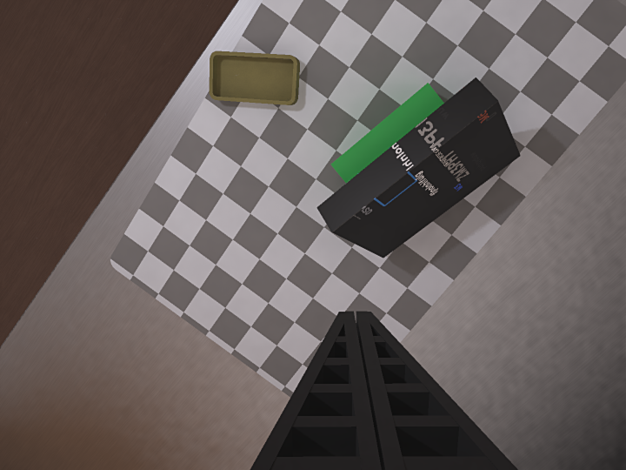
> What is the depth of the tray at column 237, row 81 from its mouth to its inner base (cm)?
1
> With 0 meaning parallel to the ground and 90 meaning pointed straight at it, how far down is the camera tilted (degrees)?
73
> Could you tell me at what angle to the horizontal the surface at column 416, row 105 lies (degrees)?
0
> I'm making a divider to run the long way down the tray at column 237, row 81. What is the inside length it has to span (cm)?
8
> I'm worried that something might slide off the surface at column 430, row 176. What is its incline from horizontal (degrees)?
57
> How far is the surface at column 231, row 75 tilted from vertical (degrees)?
90
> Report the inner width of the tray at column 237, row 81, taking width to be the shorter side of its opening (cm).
4
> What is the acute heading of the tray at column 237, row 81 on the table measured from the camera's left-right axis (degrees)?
4
